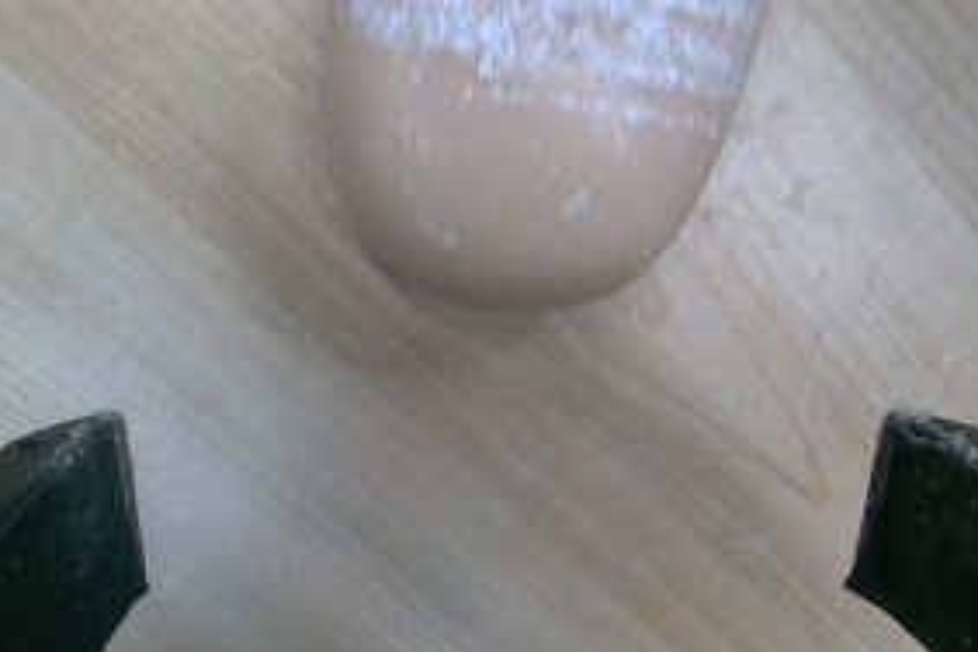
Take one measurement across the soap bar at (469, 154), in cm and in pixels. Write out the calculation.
Real size ≈ 5.2 cm
Opposite edges: (334, 154), (716, 154)
Apparent size = 716 - 334 = 382 px
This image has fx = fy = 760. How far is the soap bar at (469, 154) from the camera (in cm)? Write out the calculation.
Depth = focal length * real size / apparent size = 760 * 5.2 / 382 = 10.3 cm
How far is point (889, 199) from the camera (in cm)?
12.7
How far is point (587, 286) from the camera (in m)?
0.109
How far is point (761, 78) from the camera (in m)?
0.120
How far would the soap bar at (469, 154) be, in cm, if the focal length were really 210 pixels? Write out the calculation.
Depth = focal length * real size / apparent size = 210 * 5.2 / 382 = 2.9 cm
